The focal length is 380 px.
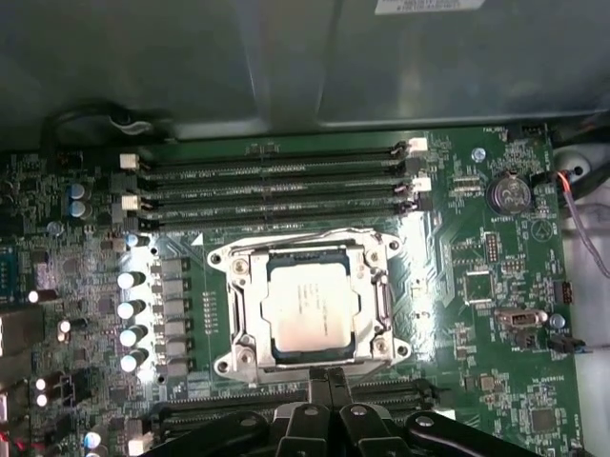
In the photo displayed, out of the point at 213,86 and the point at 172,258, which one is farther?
the point at 172,258

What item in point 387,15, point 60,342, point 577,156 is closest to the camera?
point 387,15

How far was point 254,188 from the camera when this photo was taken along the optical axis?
0.653 ft

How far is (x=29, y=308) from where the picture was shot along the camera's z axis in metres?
0.182

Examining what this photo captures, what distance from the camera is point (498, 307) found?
0.204m

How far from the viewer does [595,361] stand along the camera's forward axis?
0.219 metres

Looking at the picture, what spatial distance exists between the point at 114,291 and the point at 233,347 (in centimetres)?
6.8

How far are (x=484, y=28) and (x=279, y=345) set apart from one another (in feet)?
0.514

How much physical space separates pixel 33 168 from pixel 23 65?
0.090m

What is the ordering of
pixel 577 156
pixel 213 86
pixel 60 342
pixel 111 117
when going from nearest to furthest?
pixel 213 86
pixel 111 117
pixel 60 342
pixel 577 156

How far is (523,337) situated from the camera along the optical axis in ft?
0.646

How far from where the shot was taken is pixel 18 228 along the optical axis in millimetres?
190

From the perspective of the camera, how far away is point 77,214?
187mm

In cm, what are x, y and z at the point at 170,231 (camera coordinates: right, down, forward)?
(-7.1, -0.1, 19.6)

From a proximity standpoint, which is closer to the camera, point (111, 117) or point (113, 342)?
point (111, 117)

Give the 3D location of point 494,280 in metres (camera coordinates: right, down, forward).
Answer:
(0.103, 0.026, 0.205)

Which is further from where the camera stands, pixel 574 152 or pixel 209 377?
pixel 574 152

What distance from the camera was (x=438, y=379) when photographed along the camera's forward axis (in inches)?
7.87

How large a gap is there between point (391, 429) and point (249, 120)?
150mm

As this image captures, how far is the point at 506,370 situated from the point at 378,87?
0.163 meters

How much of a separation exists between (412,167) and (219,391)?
15.1cm

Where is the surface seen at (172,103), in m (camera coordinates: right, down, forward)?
(-0.058, -0.057, 0.164)

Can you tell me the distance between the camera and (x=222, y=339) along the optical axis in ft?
0.640
